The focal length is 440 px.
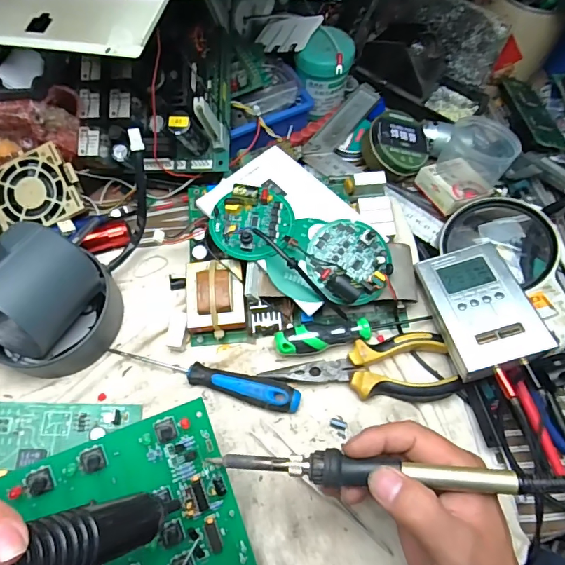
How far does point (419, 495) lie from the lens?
0.235 meters

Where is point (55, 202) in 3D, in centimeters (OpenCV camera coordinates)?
(-19.6, -6.9, 37.7)

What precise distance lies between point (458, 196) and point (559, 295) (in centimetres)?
13.3

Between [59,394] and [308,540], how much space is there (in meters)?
0.226

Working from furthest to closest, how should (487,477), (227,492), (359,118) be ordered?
(359,118), (227,492), (487,477)

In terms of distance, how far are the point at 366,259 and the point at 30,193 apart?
0.967ft

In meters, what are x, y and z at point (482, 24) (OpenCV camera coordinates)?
(0.209, -0.269, 0.457)

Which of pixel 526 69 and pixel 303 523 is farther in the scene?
pixel 526 69

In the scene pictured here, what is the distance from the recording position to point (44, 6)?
31.6cm

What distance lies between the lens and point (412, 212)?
43.3cm

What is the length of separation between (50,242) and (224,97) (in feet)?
0.668

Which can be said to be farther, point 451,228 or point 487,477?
point 451,228

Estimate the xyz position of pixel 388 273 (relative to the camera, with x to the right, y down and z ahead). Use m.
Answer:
(0.087, -0.008, 0.358)

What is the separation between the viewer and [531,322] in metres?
0.328

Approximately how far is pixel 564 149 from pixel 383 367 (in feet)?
1.026

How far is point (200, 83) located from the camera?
1.278 ft

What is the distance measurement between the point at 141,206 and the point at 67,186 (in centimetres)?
6.5

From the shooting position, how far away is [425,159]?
446 millimetres

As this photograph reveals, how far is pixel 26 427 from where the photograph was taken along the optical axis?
12.85 inches

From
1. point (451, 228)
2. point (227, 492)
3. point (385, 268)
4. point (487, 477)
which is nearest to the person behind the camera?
point (487, 477)

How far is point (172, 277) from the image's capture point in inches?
16.04

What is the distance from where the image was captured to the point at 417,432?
0.884 ft

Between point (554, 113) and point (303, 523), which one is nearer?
point (303, 523)
